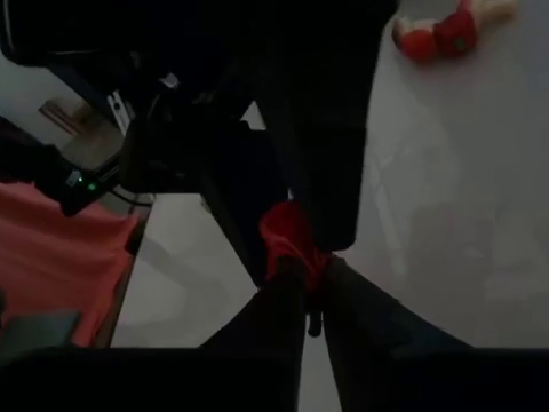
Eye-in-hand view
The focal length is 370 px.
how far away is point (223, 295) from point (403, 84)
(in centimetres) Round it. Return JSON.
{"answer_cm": 21}
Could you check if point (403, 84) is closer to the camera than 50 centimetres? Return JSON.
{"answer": true}
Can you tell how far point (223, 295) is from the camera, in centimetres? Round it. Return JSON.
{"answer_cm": 27}
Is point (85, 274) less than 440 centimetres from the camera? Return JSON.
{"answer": true}
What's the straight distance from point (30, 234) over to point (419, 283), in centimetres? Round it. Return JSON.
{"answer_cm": 207}
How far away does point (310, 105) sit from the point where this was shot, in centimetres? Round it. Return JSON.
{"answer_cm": 9}
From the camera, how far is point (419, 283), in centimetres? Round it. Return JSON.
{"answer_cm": 19}
